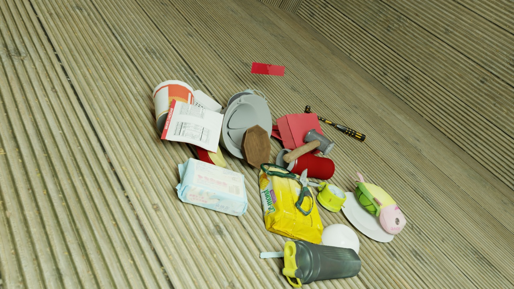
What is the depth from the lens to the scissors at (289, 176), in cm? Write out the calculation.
Edges: (262, 163), (309, 214)
Physical size across the view: about 19.1 cm
Size in the image = sqrt((309 - 262)^2 + (214 - 163)^2) = 69 px
Focal length: about 370 px
Depth = focal length * physical size / size in the image = 370 * 19.1 / 69 = 102.4 cm
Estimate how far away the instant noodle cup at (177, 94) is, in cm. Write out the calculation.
Edges: (161, 82), (161, 133)
Physical size across the view: about 14.5 cm
Size in the image = 133 - 82 = 51 px
Depth = focal length * physical size / size in the image = 370 * 14.5 / 51 = 105.2 cm
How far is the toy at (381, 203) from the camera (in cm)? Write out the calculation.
Edges: (350, 176), (400, 231)
Physical size across the view: about 24.4 cm
Size in the image = sqrt((400 - 350)^2 + (231 - 176)^2) = 74 px
Depth = focal length * physical size / size in the image = 370 * 24.4 / 74 = 122.0 cm
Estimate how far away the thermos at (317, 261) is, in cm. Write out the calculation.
Edges: (283, 260), (361, 266)
Physical size across the view: about 18.4 cm
Size in the image = sqrt((361 - 283)^2 + (266 - 260)^2) = 78 px
Depth = focal length * physical size / size in the image = 370 * 18.4 / 78 = 87.3 cm
